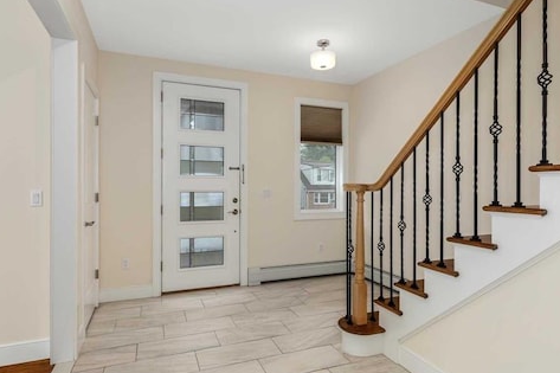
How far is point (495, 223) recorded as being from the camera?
1.78 metres

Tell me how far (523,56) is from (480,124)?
0.61 metres

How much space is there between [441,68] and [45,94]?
3422 mm

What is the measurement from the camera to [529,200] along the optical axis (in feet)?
8.65

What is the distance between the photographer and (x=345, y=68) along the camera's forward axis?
425 centimetres

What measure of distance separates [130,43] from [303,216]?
280 centimetres

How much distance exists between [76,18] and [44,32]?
0.24 m

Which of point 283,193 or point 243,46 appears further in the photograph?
point 283,193

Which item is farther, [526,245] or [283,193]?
[283,193]

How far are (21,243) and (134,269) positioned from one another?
144cm

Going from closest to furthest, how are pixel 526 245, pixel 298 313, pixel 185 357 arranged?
pixel 526 245 < pixel 185 357 < pixel 298 313

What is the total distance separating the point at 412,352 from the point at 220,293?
236 centimetres

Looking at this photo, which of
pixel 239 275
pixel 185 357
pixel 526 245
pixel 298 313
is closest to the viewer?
pixel 526 245

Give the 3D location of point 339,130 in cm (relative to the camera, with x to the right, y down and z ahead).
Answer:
(84, -78, 495)

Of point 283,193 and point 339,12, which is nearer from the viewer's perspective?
point 339,12

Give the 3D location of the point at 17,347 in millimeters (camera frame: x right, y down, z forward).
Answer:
(-1833, 1125, 2521)

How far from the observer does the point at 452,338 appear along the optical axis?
2014 mm

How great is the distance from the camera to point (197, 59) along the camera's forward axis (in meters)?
4.01

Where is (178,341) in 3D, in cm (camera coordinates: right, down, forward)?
(-80, 123, 282)

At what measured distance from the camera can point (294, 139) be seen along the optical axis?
4628mm

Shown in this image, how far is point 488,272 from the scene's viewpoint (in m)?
1.79

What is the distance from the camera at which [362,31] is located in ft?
10.7

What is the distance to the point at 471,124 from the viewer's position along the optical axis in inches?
124
